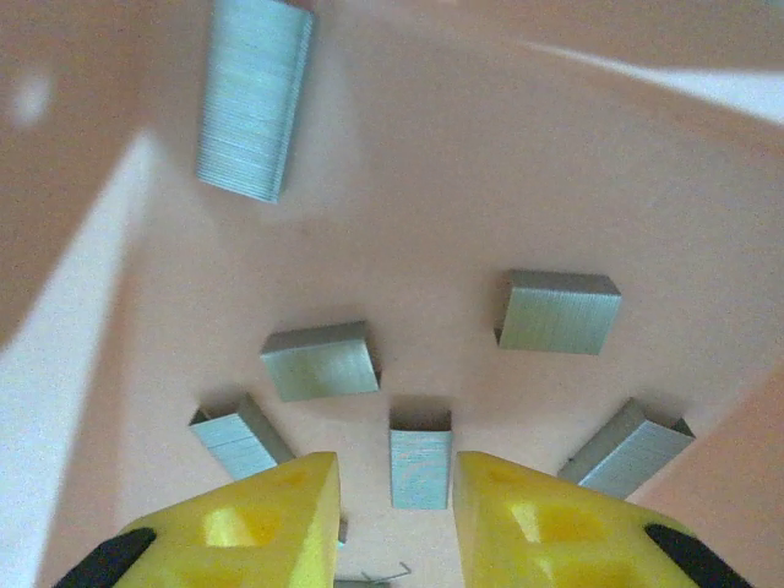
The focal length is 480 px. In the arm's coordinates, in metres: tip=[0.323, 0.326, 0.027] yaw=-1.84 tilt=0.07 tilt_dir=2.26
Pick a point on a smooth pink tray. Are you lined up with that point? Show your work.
Smooth pink tray: pixel (490, 159)
Spot straight below the gripper: (395, 447)
Offset right in the picture ≈ 0.015 m
Offset up in the picture ≈ 0.058 m
Picture right, in the arm's axes = (cos(yaw), sin(yaw)) = (cos(-1.84), sin(-1.84)) = (-0.266, -0.964)
Picture up, in the arm's axes = (-sin(yaw), cos(yaw)) = (0.964, -0.266)
Move = offset right × picture right + offset up × picture up = 0.015 × (-0.266, -0.964) + 0.058 × (0.964, -0.266) = (0.052, -0.030) m
Target = tip + move = (0.323, 0.326) + (0.052, -0.030) = (0.375, 0.296) m
Distance to move = √(0.052² + (-0.030)²) = 0.060 m
Lined up (within 0.02 m)? 0.060 ≥ 0.02, so no
